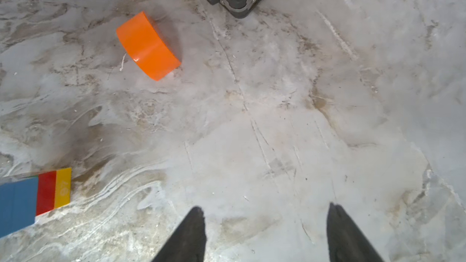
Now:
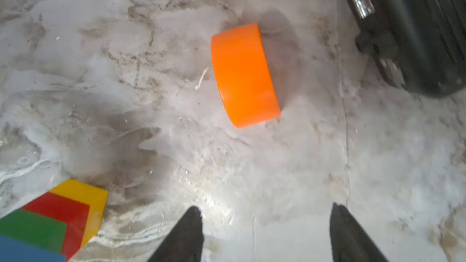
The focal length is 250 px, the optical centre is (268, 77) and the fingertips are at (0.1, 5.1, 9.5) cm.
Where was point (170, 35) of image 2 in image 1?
[95, 43]
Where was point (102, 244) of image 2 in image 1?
[74, 213]
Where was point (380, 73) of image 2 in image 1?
[231, 14]
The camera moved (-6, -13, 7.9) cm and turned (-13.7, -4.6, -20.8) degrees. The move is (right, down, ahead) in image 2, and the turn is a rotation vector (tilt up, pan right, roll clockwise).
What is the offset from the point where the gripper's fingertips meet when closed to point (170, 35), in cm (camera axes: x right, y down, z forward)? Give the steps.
Match in image 1: (95, 43)
Lens distortion: small
Without the rotation = (95, 43) rotated by (13.7, 4.6, 20.8) degrees = (143, -77)
Shift in y = -77 - 35 = -112 px
Pixels from centre = -77 - 77 = -154 px
Depth = (focal length × move down - pixels from centre × move ahead) / shift = (250 × (-13) - (-154) × 7.9) / (-112) = (-3250 - (-1216.6)) / (-112) = -2033.4 / (-112) = 18.2 cm
Right of the camera ≈ -7.1 cm
Down from the camera ≈ -2.8 cm
From the fingertips = (right, down, depth) - fingertips = (-7.1, -2.8, 18.2) - (0.1, 5.1, 9.5) = (-7.2, -7.9, 8.7) cm
Between the fingers? no
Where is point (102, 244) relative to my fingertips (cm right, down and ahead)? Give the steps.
Match in image 1: (74, 213)
Lens distortion: small
Without the rotation = (74, 213) rotated by (13.7, 4.6, 20.8) degrees = (93, 76)
Shift in y = 76 - 244 = -168 px
Pixels from centre = 76 - 77 = -1 px
Depth = (focal length × move down - pixels from centre × move ahead) / shift = (250 × (-13) - (-1) × 7.9) / (-168) = (-3250 - (-7.9)) / (-168) = -3242.1 / (-168) = 19.3 cm
Right of the camera ≈ -12.9 cm
Down from the camera ≈ 12.1 cm
From the fingertips = (right, down, depth) - fingertips = (-12.9, 12.1, 19.3) - (0.1, 5.1, 9.5) = (-13.0, 7.0, 9.8) cm
Between the fingers? no
